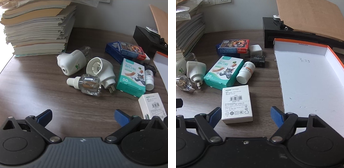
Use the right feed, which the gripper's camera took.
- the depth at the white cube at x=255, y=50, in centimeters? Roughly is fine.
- 32 centimeters
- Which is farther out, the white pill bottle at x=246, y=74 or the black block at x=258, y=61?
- the black block
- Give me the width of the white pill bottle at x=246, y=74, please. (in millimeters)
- 31 millimeters
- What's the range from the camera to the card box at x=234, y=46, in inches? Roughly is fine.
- 12 inches
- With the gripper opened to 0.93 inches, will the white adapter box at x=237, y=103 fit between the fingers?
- no
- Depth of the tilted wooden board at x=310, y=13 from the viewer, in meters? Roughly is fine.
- 0.30 meters
